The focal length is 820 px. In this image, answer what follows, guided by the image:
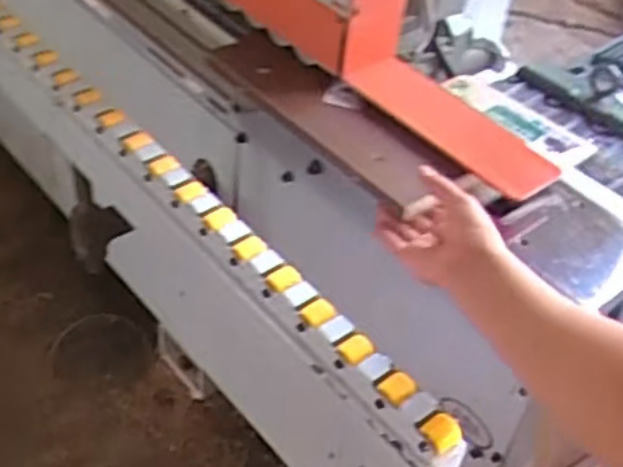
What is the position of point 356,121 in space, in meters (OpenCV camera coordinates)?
(0.048, -0.120, 0.880)

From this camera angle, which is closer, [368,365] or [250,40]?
[368,365]

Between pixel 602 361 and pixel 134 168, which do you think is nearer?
pixel 602 361

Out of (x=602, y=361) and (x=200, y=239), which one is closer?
(x=602, y=361)

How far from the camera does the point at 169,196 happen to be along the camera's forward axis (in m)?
0.820

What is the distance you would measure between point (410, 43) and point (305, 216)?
0.822ft

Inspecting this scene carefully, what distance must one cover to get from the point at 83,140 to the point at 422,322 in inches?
17.87

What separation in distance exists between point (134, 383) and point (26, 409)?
0.824ft

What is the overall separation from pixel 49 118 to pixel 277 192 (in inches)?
12.09

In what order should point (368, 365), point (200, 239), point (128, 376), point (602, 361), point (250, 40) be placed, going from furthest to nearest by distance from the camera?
point (128, 376)
point (250, 40)
point (200, 239)
point (368, 365)
point (602, 361)

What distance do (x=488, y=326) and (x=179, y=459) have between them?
3.398 ft

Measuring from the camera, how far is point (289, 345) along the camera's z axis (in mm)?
733

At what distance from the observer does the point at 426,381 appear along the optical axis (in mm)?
1039

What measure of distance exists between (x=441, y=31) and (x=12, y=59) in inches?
20.85

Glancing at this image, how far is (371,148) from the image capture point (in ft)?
2.786

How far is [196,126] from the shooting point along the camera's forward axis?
1196mm

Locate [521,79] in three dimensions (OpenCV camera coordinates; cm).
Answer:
(26.6, -19.4, 104.3)

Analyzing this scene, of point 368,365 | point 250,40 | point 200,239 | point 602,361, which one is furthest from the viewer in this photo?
point 250,40

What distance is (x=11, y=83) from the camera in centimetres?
101.2

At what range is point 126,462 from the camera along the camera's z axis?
1.541 meters

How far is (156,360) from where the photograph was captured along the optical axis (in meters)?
1.711

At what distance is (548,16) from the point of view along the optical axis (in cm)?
261.7

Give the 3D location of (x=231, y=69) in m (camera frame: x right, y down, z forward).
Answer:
(-0.092, -0.189, 0.939)
